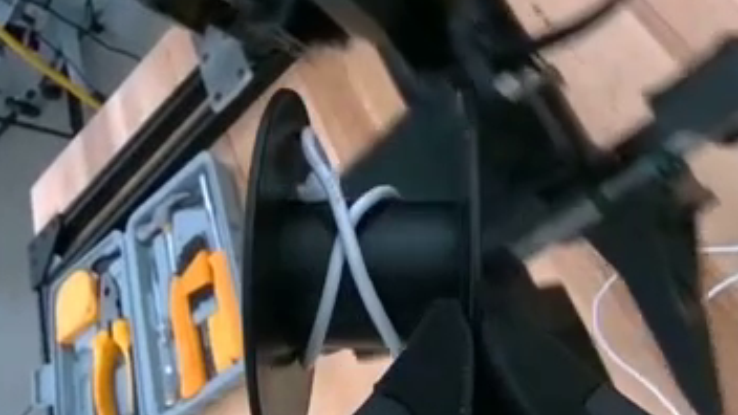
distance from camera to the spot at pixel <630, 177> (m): 0.210
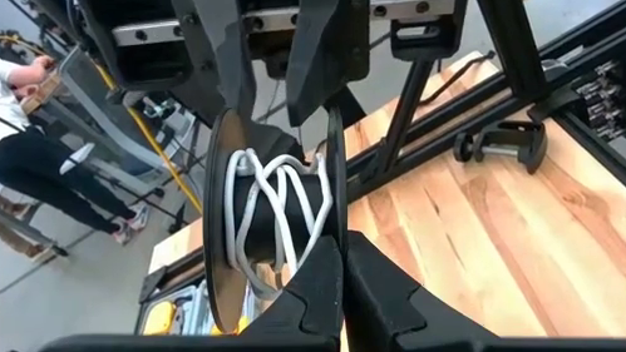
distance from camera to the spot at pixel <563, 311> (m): 0.379
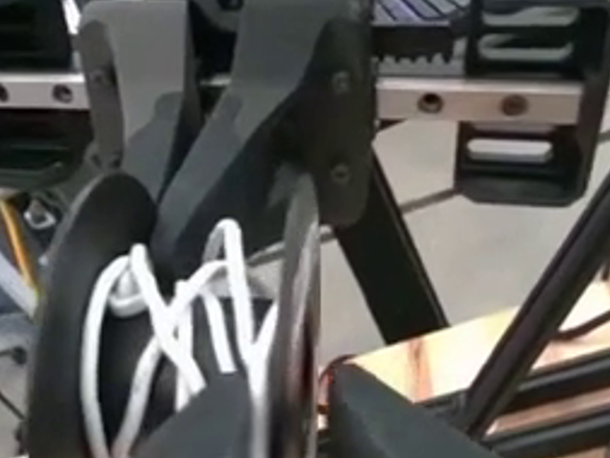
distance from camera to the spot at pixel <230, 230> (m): 0.140
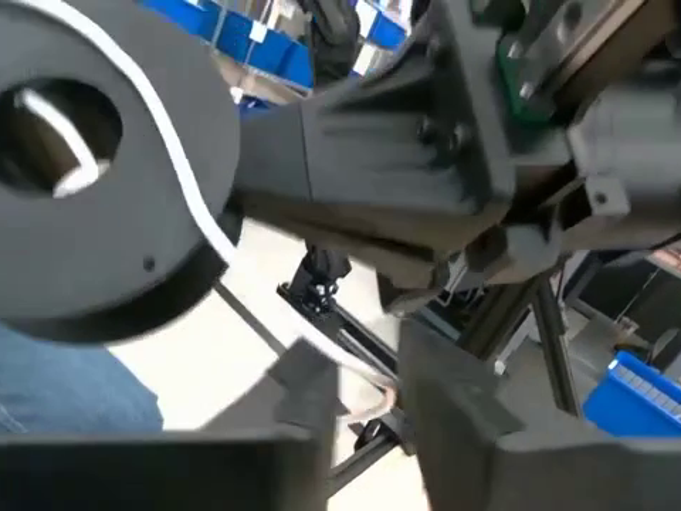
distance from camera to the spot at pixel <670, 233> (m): 0.134
